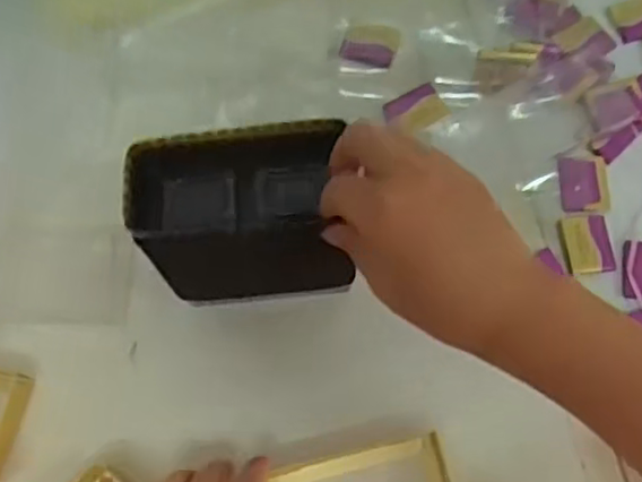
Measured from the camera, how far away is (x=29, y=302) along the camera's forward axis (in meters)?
0.479

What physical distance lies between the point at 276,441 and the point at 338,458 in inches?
1.58

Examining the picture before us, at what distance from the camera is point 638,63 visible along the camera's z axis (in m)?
0.540

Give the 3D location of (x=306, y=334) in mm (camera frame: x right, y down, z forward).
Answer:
(-9, 59, 467)

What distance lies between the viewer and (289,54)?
0.543 metres

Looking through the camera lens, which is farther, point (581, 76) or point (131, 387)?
point (581, 76)

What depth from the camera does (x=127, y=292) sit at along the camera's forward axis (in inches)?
19.32

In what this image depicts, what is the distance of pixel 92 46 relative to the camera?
1.723 feet

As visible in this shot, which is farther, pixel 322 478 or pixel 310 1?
pixel 310 1

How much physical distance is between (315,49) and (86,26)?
0.163 m

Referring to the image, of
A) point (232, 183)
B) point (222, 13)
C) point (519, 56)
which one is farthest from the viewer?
point (222, 13)

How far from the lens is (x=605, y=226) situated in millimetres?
498

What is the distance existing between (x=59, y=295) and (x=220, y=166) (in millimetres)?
168

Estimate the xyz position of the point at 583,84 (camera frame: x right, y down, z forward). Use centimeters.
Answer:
(18.8, -11.2, 52.4)

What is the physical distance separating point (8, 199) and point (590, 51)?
1.349 feet

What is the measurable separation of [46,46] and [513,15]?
0.333 metres

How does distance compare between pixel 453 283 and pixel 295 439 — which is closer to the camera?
pixel 453 283

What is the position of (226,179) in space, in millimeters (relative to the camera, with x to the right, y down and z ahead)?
(-50, -33, 391)

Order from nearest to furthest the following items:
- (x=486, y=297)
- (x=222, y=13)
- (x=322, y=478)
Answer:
(x=486, y=297) → (x=322, y=478) → (x=222, y=13)

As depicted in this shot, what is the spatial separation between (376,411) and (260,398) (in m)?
0.074

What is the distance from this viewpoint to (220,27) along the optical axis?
0.552 m

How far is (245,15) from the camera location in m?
0.558

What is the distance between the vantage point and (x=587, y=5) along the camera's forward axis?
553 millimetres
